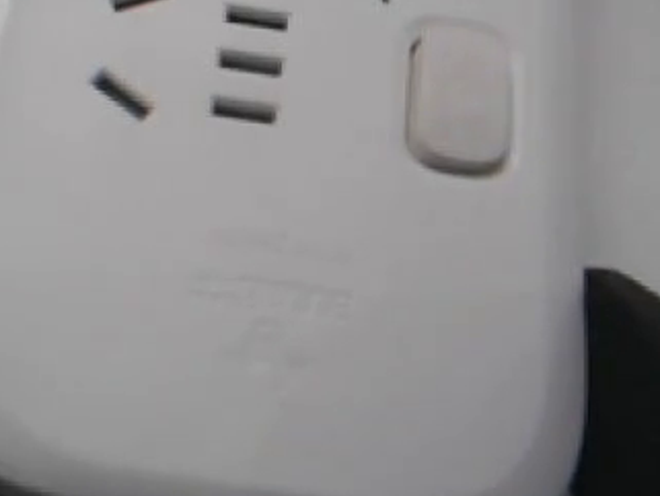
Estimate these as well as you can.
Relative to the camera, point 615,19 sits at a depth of 0.16 meters.
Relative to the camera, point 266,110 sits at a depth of 0.12 meters.
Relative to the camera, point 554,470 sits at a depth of 0.11 meters.
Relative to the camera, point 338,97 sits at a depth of 0.12 meters.
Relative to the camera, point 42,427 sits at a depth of 0.10 meters.
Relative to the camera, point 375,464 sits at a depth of 0.11 meters.
